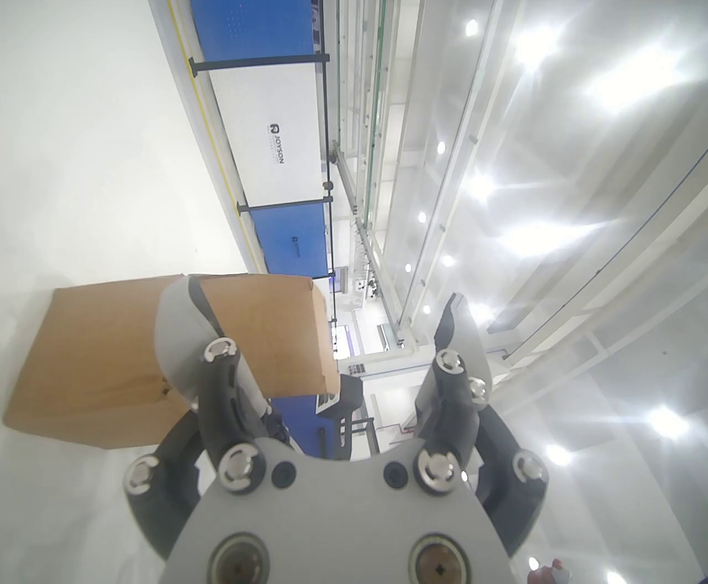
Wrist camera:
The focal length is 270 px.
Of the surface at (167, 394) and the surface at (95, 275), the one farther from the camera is the surface at (95, 275).
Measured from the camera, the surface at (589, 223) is 3.53 metres away.
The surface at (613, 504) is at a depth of 3.53 metres.
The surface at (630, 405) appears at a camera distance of 3.52 metres.
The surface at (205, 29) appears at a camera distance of 2.05 metres.
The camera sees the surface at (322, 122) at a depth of 2.59 metres.
